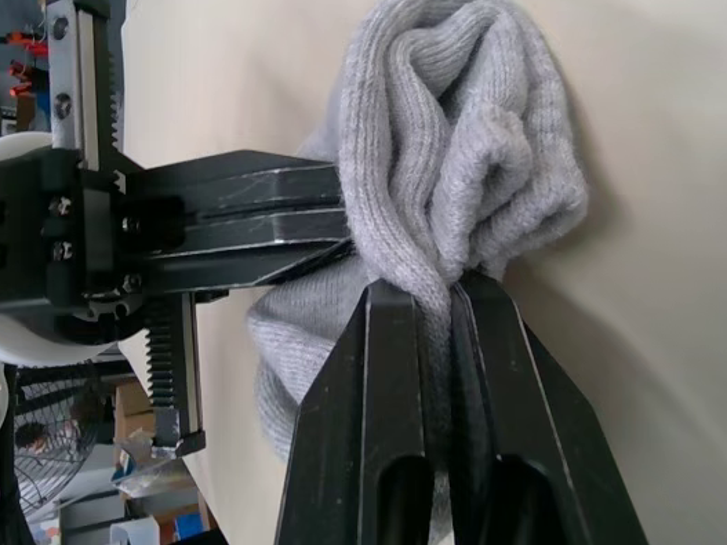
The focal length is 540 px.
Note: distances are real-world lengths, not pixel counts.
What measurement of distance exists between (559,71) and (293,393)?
7.4cm

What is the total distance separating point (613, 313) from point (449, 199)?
0.031 metres

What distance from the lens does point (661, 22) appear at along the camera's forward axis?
0.247 feet

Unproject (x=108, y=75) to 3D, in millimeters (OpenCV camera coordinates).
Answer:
(-62, -48, 132)

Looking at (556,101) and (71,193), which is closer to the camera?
(556,101)

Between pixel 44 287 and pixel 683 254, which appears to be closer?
pixel 683 254

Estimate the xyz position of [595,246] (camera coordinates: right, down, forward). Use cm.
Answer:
(3.6, -0.4, 8.3)

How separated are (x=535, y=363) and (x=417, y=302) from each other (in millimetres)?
19

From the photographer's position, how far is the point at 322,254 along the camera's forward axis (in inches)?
4.28

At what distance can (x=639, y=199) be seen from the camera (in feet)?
0.257

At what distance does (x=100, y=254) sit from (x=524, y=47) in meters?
0.095

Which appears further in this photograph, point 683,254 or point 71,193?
point 71,193

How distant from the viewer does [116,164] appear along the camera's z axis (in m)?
0.125

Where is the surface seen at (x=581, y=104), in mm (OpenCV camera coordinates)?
(35, -27, 84)

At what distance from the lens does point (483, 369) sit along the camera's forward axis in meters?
0.065

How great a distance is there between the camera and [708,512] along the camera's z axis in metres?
0.074

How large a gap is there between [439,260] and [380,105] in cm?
2.7

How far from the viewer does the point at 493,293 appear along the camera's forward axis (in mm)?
79

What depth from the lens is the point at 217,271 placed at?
0.118m

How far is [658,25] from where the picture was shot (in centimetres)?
7.6
